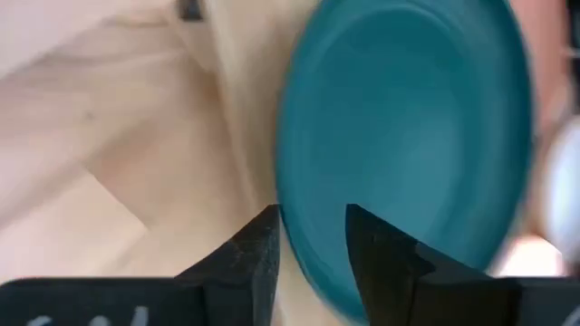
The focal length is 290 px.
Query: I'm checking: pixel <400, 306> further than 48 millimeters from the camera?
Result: yes
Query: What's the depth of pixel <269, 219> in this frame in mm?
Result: 89 millimeters
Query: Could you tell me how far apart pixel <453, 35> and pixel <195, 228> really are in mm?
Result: 206 millimeters
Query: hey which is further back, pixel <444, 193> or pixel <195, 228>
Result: pixel <444, 193>
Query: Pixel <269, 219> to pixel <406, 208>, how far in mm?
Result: 136 millimeters
